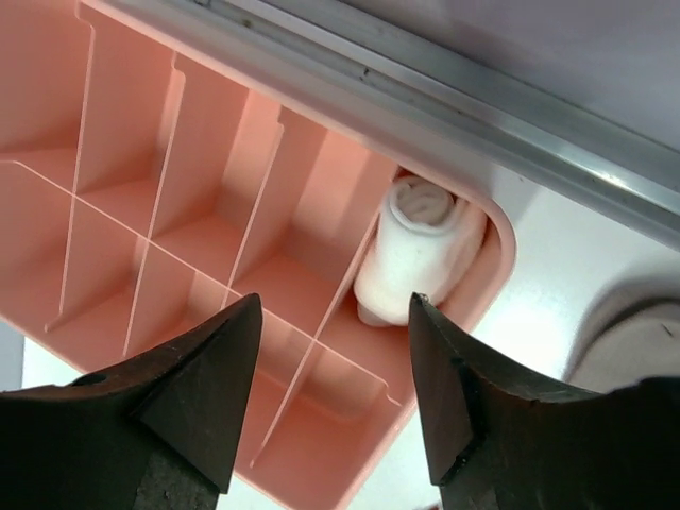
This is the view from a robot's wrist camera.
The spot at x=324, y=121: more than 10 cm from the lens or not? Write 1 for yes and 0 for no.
1
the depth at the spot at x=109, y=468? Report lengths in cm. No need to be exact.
6 cm.
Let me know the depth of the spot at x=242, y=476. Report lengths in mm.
274 mm.
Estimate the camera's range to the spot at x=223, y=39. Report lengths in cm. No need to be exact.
27 cm.
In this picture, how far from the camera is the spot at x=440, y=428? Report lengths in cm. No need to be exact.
9 cm.
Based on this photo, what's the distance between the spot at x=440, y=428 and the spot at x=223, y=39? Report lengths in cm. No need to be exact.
27 cm.
